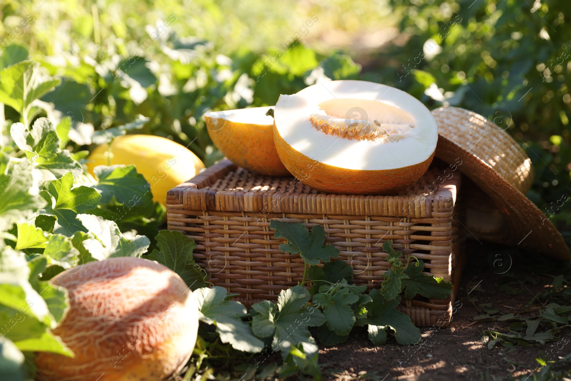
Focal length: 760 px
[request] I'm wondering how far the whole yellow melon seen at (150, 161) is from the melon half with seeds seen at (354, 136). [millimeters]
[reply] 376 mm
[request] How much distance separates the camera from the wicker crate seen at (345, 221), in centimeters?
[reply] 90.7 cm
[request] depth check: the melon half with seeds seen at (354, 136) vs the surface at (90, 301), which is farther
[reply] The melon half with seeds seen at (354, 136)
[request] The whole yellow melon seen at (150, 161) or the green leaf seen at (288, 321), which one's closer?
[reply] The green leaf
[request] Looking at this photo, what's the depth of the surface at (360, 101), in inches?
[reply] 38.9 in
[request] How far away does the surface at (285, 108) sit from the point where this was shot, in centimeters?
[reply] 95.5 cm
